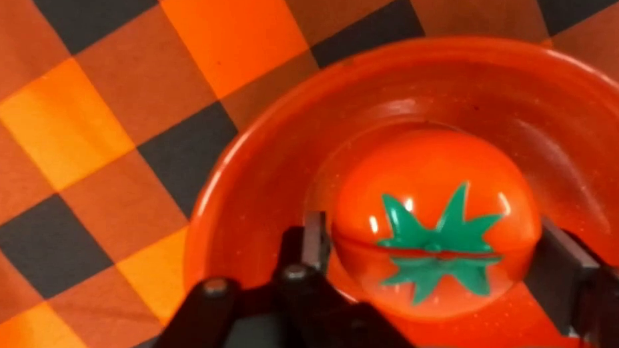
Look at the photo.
The point at (109, 31) from the tomato at pixel (436, 161), distance? Round it. Answer in a sentence.
Answer: Measured point to point, the point at (109, 31) and the tomato at pixel (436, 161) are 13 cm apart.
Determine the distance from the checked cloth at pixel (60, 130) to the red bowl at pixel (469, 74). Round it. Answer in a sentence.
Answer: The direct distance between the checked cloth at pixel (60, 130) and the red bowl at pixel (469, 74) works out to 16 cm.
Between the checked cloth at pixel (60, 130) and the point at (195, 256), which is nearer the lens? Answer in a sentence.
Answer: In the depth comparison of the point at (195, 256) and the checked cloth at pixel (60, 130), the closer one is the point at (195, 256).
how far the point at (581, 317) from the point at (395, 36)
Round it. Answer in a sentence.
Answer: The estimated distance from the point at (395, 36) to the point at (581, 317) is 11 cm.
